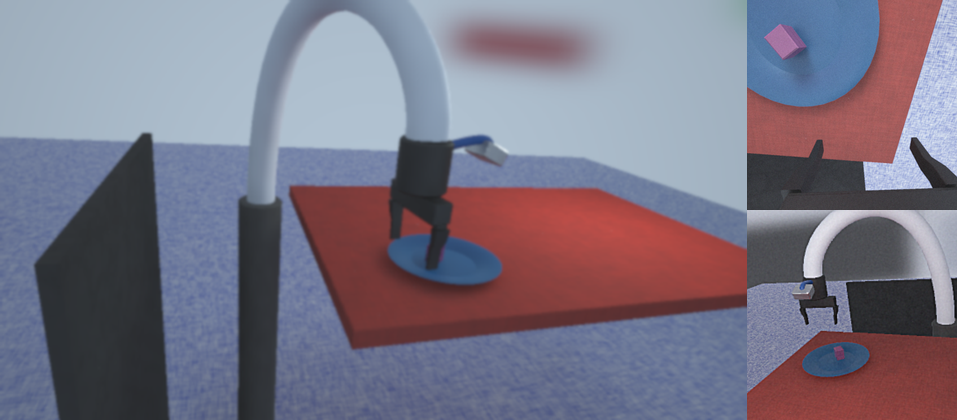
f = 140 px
Say whether the block @ (785, 41) is located less than 36 cm from the camera that shot this. Answer yes or no.
=> Yes
Depth to the plate @ (814, 68), please. Report lengths in cm.
=> 19.4
What depth would a depth sensor at the camera report for the spot at pixel (765, 80)? Report lengths in cm.
=> 19.3
Please report the distance between the lens and the spot at pixel (902, 3). Report lengths in cm.
=> 16.6
How far off is the spot at pixel (785, 77) from whoever took this picture? Report lengths in cm.
=> 19.6
In three-dimensional space, how far apart are the plate @ (814, 68) and the block @ (785, 41)? Report lengths in cm.
=> 4.9
